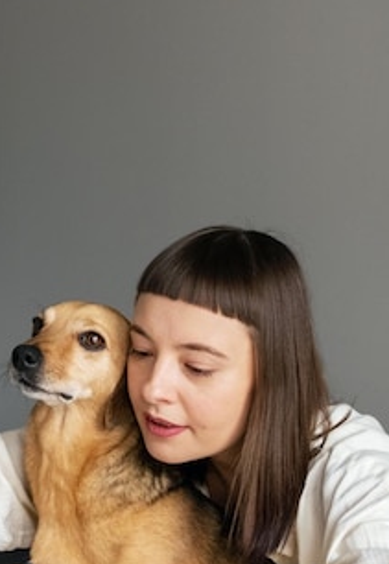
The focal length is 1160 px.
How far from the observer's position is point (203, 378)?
4.25 feet

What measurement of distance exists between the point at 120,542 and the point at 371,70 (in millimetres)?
1755

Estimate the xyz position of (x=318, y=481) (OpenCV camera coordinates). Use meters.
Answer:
(0.14, 0.22, 1.28)

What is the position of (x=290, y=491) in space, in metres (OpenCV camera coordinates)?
(0.11, 0.24, 1.31)

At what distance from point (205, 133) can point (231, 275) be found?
201 centimetres

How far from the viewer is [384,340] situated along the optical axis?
9.40 feet

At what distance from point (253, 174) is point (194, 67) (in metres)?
0.39

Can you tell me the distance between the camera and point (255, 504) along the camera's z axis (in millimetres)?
1335

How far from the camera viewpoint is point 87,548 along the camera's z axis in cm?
149

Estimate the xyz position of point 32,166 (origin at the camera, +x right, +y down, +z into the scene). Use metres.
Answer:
(-0.52, -0.37, 3.76)

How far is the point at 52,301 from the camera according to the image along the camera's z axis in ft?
12.0

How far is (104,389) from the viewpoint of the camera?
5.02 feet

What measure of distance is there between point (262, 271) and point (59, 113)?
246cm

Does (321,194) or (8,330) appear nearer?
(321,194)

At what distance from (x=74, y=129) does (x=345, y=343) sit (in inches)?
47.4

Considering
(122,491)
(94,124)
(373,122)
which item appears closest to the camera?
(122,491)

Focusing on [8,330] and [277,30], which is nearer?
[277,30]

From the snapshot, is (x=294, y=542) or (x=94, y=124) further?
(x=94, y=124)

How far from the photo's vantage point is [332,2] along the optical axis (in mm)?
3012

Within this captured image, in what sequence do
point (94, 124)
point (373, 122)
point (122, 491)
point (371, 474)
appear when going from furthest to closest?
point (94, 124) > point (373, 122) > point (122, 491) > point (371, 474)

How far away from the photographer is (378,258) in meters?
2.88

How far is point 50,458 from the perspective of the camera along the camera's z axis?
152 cm

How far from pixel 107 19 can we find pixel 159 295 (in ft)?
7.85
